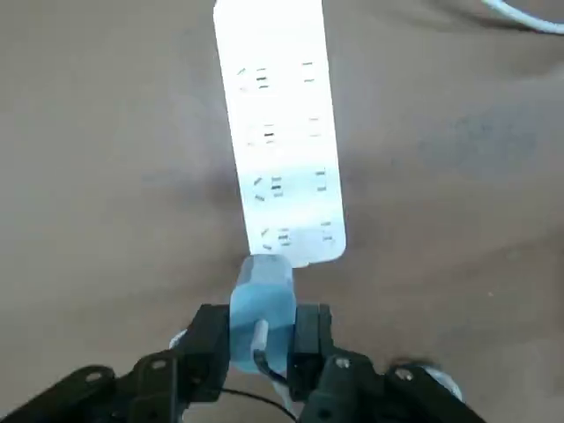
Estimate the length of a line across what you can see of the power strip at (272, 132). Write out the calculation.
True size ~ 8.1 cm
Opposite edges: (231, 137), (334, 125)
Size in the image = sqrt((334 - 231)**2 + (137 - 125)**2) = 104 px
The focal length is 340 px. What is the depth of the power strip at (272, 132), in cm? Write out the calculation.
Distance from the camera = focal length * true size / size in the image = 340 * 8.1 / 104 = 26.5 cm
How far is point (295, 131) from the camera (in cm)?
26.4
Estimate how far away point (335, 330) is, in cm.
32.6
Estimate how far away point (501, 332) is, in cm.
33.6
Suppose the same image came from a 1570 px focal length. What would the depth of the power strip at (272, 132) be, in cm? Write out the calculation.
Distance from the camera = focal length * true size / size in the image = 1570 * 8.1 / 104 = 122.3 cm
